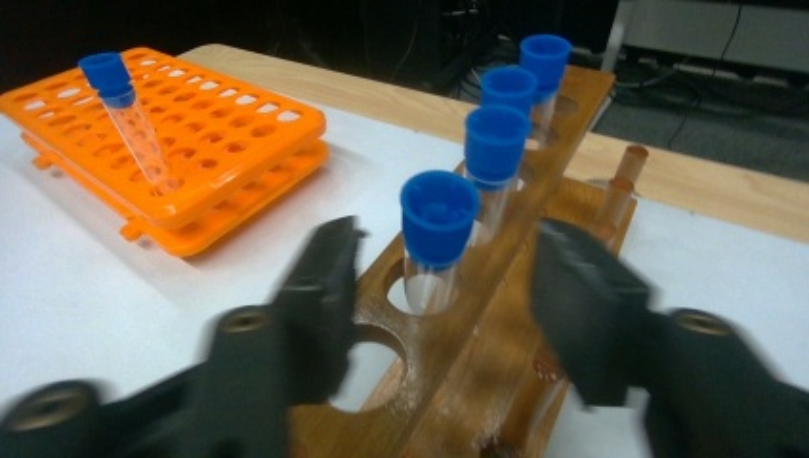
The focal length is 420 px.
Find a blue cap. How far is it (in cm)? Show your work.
Position in the image: (439, 199)
Edge pixels: (419, 261), (449, 173)
Span in pixels = √((449 − 419)² + (261 − 173)²) = 93 px
Physical span ≈ 2.0 cm
Distance from the camera = focal length × physical span ÷ span in pixels = 420 × 2.0 ÷ 93 = 9.0 cm
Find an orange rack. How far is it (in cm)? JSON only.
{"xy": [239, 134], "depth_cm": 25.7}
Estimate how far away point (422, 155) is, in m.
0.315
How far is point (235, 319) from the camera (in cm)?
6.7
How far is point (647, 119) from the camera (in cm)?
149.1
